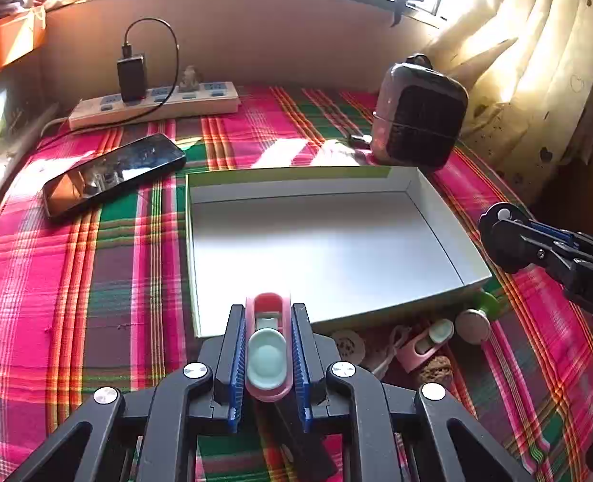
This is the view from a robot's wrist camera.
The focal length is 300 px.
Prompt: What's the range from the camera to pixel (86, 84), in cm?
Response: 39.3cm

Prompt: From this vantage point, how far off is pixel (223, 269), in cm?
Response: 21.7cm

Prompt: For the log: distance between pixel (86, 84) and pixel (293, 196), in cm?
Response: 47.3cm

